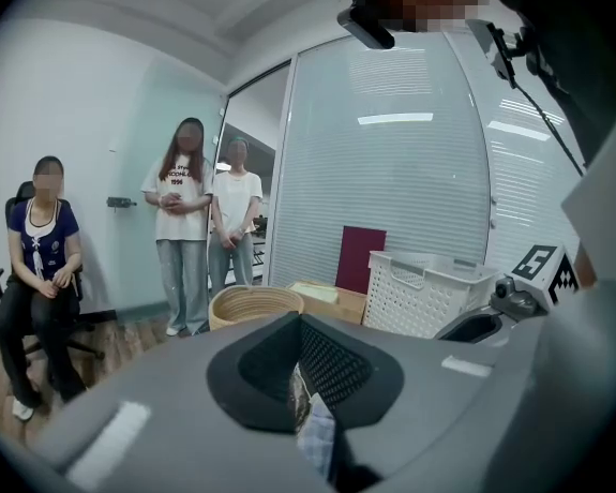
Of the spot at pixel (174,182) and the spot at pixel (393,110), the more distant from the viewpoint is the spot at pixel (174,182).
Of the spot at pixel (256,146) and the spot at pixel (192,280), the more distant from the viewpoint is the spot at pixel (256,146).
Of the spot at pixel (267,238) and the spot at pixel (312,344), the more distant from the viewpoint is the spot at pixel (267,238).
